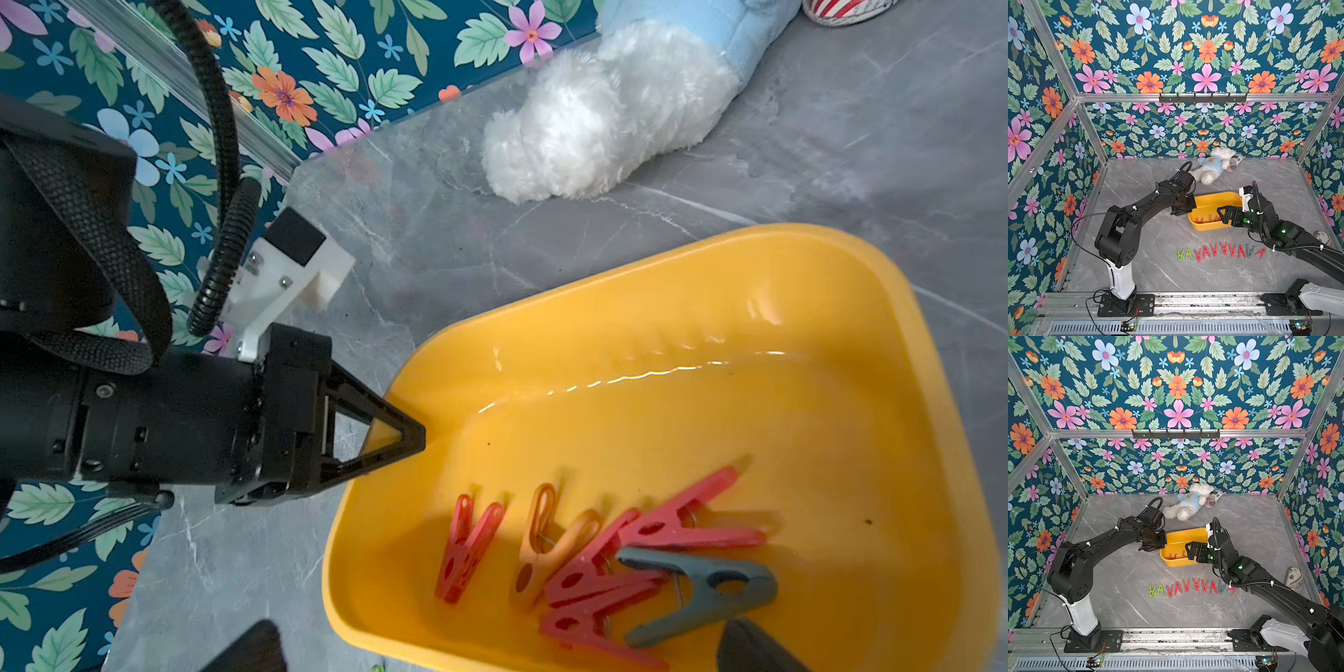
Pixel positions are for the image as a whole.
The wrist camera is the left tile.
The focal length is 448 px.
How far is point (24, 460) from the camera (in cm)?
15.1
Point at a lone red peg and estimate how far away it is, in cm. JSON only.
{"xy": [464, 553], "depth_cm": 28.4}
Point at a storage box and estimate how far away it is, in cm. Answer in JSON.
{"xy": [694, 429], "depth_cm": 24.4}
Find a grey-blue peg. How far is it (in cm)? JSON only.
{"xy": [703, 588], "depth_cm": 20.8}
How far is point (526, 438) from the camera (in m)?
0.30
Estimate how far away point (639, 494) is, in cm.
24.9
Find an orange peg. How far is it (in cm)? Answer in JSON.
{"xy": [544, 545], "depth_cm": 26.8}
